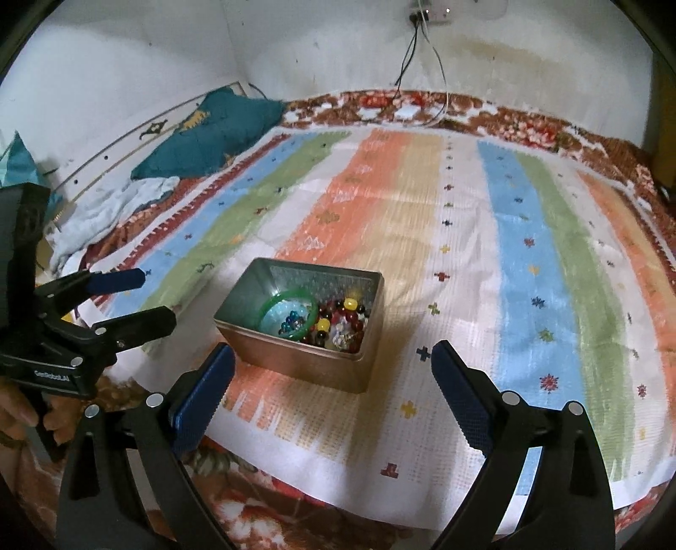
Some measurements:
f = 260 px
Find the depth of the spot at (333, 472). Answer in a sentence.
In this image, the depth of the spot at (333, 472) is roughly 16.7 centimetres.
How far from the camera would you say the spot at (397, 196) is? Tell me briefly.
The spot at (397, 196) sits 44.4 centimetres from the camera.
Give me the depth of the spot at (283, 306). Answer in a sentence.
Along the camera's viewing axis, the spot at (283, 306) is 30.1 centimetres out.
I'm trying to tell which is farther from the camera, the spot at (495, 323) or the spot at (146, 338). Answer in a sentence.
In this photo, of the spot at (495, 323) and the spot at (146, 338), the more distant one is the spot at (495, 323).
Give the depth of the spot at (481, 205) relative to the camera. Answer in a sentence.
Judging by eye, the spot at (481, 205) is 39.1 centimetres from the camera.
